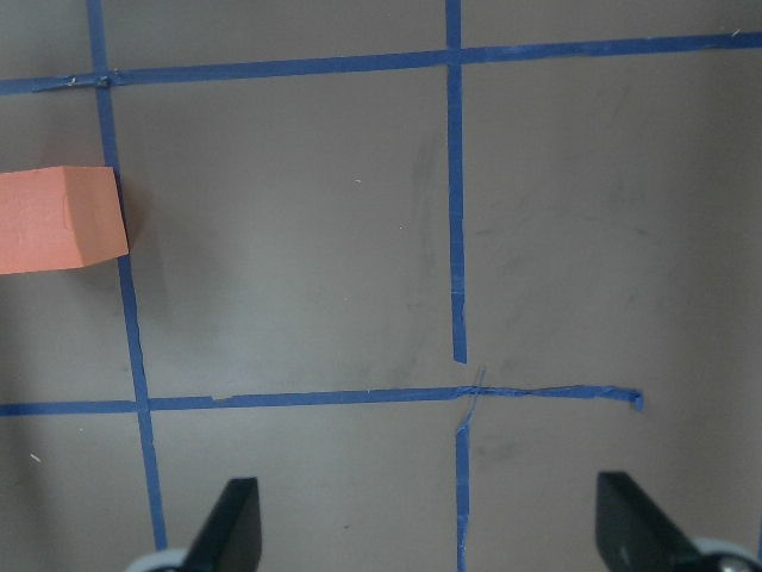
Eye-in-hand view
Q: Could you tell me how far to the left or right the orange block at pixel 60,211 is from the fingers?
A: left 8.4in
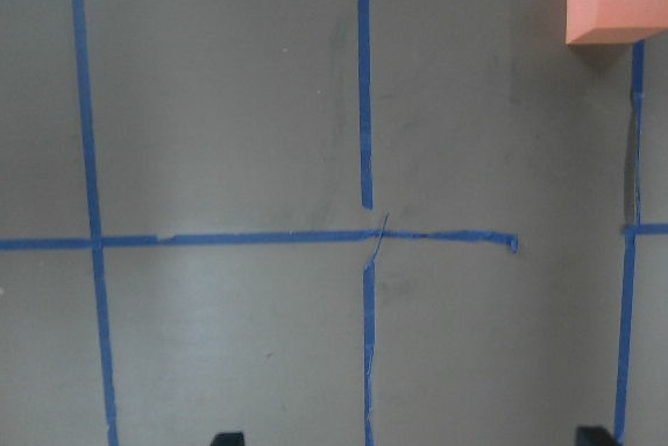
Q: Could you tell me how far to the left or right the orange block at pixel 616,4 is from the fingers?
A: right 6.8in
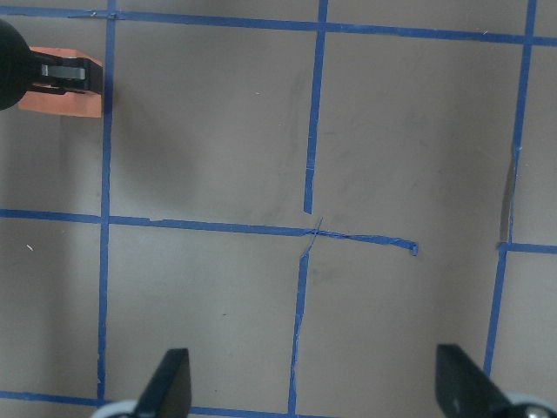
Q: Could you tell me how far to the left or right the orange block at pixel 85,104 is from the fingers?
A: left 8.6in
